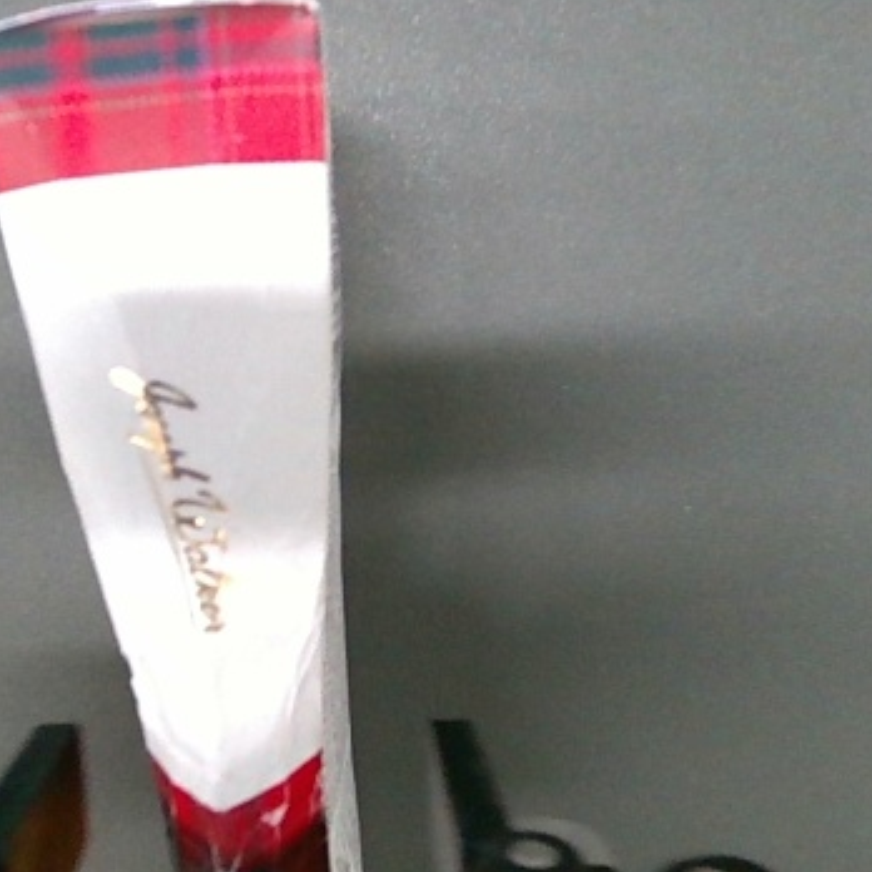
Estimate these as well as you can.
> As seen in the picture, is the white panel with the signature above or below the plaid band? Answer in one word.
Below
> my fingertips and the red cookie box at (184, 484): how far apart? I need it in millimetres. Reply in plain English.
The red cookie box at (184, 484) lies roughly 70 mm from the fingertips.
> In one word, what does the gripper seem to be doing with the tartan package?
Grasping
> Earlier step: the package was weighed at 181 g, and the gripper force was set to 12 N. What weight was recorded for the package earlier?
181 g
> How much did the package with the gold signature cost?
The photo doesn't show its price, so I can't tell.
